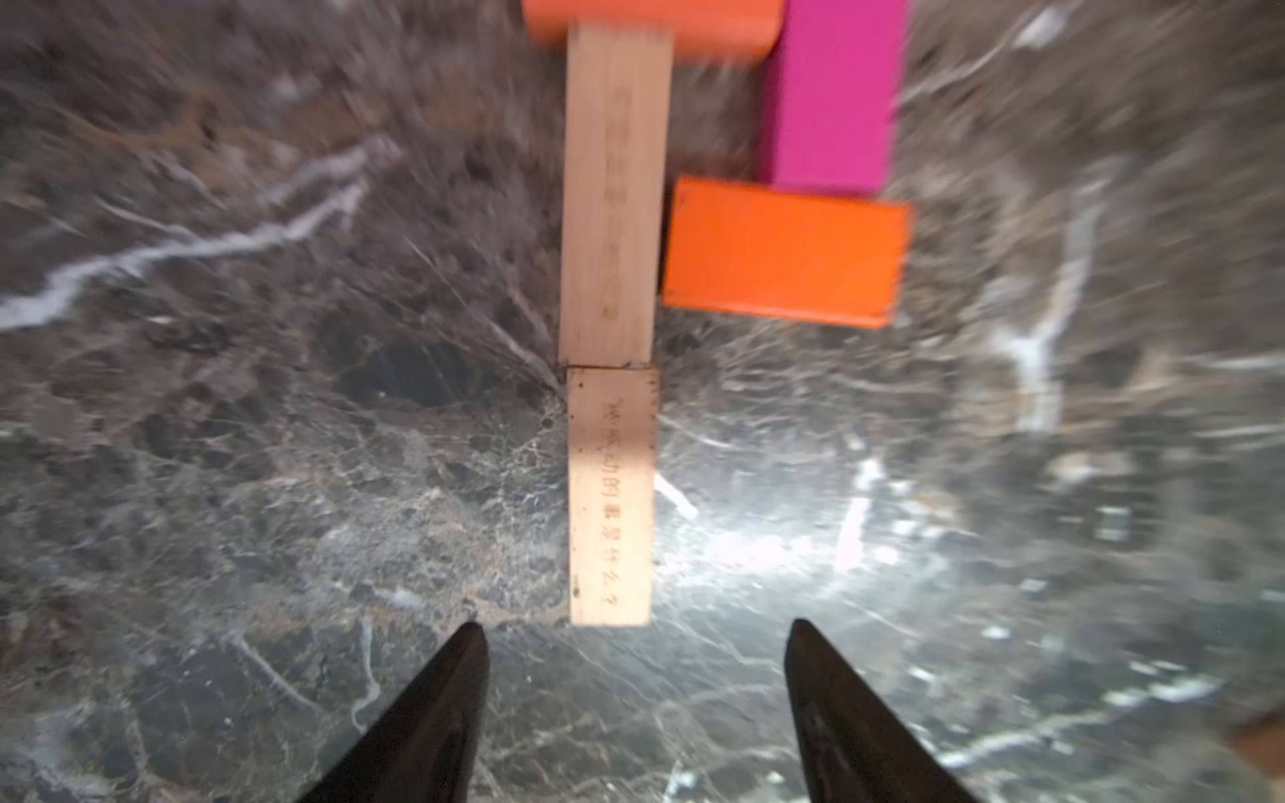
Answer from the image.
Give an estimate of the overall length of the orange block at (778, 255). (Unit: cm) Around 6.0 cm, longest side.
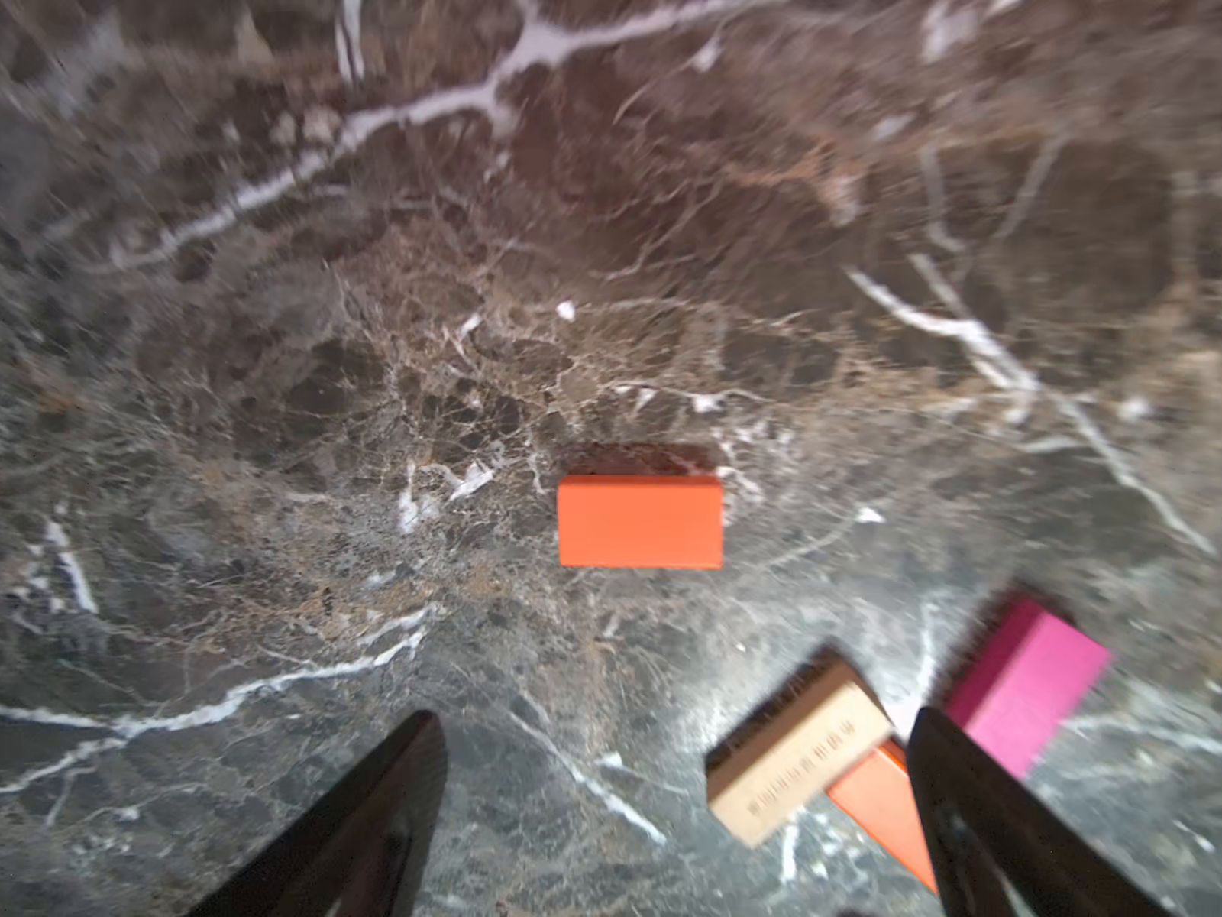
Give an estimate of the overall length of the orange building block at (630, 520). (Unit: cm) Around 5.9 cm, longest side.
